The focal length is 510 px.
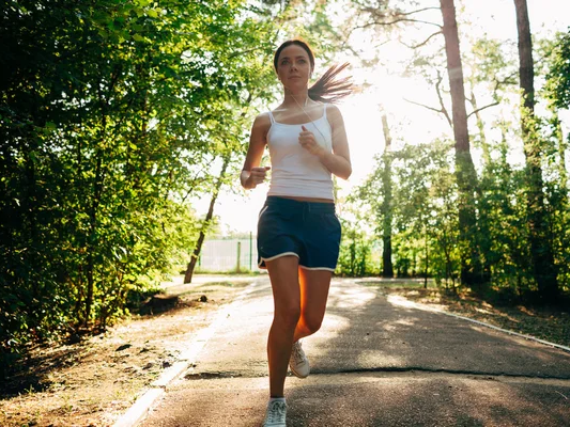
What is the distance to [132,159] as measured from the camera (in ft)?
20.7

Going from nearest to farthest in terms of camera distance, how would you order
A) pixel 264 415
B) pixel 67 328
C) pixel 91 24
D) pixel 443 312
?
1. pixel 264 415
2. pixel 91 24
3. pixel 67 328
4. pixel 443 312

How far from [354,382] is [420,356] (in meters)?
1.33

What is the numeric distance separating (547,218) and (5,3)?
9665 millimetres

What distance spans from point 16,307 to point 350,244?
21.9 metres

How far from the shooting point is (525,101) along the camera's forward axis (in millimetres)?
11908

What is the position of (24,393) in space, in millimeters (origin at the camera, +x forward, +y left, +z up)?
(4385, 2222, -1535)

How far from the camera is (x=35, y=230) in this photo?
180 inches

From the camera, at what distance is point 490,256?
35.9 feet

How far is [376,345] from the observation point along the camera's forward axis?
564 centimetres

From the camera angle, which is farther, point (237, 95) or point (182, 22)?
point (237, 95)

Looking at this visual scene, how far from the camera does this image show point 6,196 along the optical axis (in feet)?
14.2

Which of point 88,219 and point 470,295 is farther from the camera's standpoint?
point 470,295

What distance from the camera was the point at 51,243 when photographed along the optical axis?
4932mm

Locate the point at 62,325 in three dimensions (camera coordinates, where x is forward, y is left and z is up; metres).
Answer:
(5.68, 2.45, -1.23)

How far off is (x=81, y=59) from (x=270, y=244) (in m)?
2.93

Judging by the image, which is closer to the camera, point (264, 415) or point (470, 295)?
point (264, 415)

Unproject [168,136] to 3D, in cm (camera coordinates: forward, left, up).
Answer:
(705, 160, 106)

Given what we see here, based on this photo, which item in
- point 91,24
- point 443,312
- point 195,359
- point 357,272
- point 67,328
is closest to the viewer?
point 91,24

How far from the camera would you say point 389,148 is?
1656 centimetres

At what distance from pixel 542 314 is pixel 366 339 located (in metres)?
5.46

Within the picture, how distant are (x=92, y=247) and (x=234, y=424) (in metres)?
3.02

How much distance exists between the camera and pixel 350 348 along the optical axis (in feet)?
17.8
